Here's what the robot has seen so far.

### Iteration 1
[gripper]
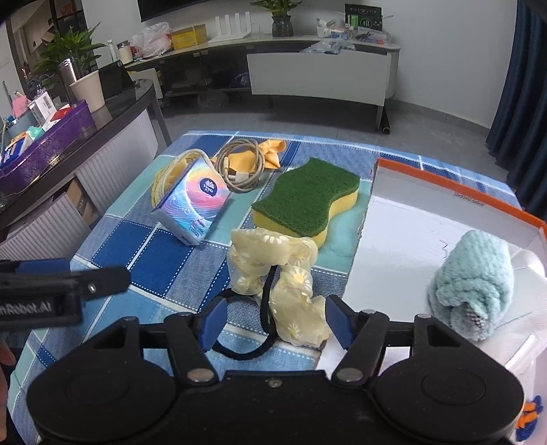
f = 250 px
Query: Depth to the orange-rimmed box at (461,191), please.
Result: 20.9 cm.
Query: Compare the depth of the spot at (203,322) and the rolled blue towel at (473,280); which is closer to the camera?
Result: The spot at (203,322).
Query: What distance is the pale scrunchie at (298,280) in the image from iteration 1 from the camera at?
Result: 15.7 cm.
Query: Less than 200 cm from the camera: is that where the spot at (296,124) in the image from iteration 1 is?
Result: Yes.

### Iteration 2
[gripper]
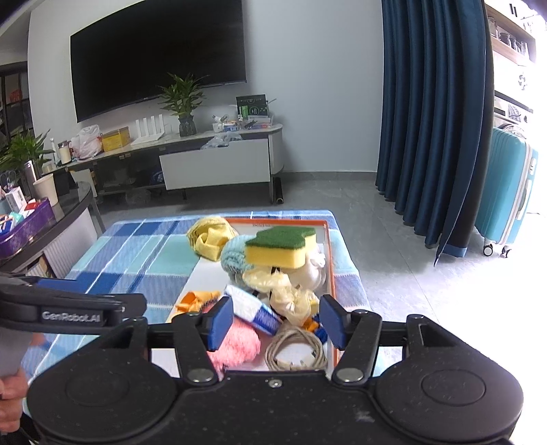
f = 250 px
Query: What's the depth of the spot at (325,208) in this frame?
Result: 146.6 cm.
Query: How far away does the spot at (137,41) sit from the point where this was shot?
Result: 113.2 cm.
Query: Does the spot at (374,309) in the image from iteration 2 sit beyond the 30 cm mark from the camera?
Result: Yes.
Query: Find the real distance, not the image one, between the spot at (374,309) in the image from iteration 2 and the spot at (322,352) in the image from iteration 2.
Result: 62.4 cm.
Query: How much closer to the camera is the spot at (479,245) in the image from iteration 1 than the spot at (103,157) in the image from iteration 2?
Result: 119.6 cm.
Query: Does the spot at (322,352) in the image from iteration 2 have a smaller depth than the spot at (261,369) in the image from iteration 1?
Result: No.
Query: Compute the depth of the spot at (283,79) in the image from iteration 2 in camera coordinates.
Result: 141.8 cm.
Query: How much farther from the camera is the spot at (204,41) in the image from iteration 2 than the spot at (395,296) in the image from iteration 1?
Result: 99.6 cm.
